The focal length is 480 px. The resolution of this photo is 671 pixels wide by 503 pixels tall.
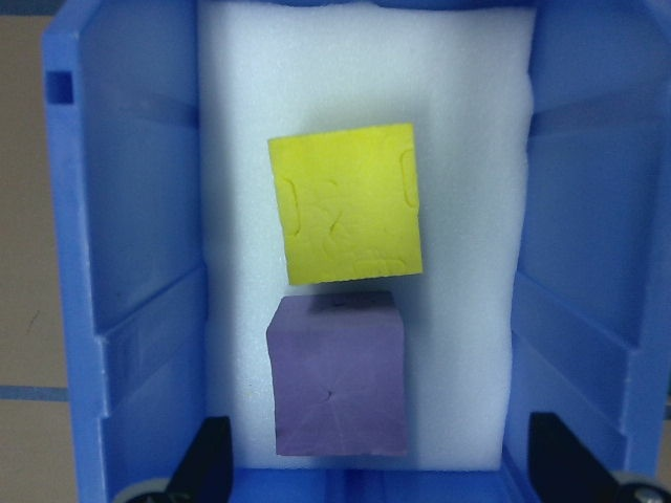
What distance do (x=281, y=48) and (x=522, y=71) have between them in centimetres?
12.4

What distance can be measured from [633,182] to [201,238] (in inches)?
8.01

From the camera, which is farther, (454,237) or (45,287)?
(45,287)

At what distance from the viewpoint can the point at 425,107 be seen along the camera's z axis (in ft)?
0.827

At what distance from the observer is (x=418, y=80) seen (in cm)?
25.0

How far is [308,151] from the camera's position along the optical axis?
198mm

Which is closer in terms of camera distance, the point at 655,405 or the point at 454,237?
the point at 655,405

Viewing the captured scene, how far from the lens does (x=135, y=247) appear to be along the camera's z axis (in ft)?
0.639

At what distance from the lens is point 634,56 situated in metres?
0.165

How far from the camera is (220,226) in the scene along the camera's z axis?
265mm

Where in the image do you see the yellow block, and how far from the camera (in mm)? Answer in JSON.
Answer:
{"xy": [346, 202], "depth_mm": 201}

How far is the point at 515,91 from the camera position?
9.80 inches

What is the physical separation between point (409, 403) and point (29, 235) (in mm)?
255

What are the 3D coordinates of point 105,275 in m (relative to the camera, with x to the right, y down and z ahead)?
(-0.084, 0.008, 0.173)

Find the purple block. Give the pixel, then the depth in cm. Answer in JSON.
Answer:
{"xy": [336, 391], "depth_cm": 21.5}

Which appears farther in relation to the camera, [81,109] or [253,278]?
[253,278]

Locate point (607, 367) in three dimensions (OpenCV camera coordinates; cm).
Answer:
(9.6, 4.1, 17.4)

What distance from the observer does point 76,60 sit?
150 millimetres

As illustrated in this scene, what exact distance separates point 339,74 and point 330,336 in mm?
135
